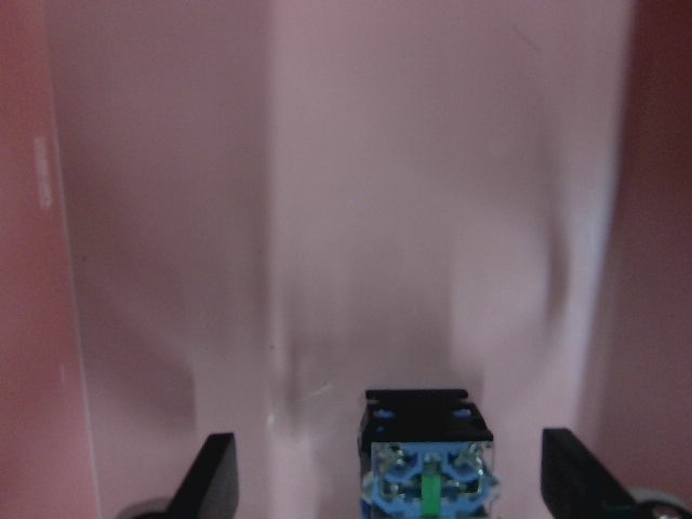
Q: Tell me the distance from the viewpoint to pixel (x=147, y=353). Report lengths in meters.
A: 0.151 m.
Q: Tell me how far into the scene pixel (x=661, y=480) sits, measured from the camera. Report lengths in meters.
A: Around 0.168 m.
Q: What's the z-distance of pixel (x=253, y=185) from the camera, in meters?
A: 0.140 m from the camera.
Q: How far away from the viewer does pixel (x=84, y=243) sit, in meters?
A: That's 0.142 m.
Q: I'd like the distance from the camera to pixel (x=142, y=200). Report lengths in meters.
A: Somewhere near 0.140 m.
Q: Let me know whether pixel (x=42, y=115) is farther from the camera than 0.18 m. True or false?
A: False
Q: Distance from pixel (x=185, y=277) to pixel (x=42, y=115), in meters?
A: 0.056 m
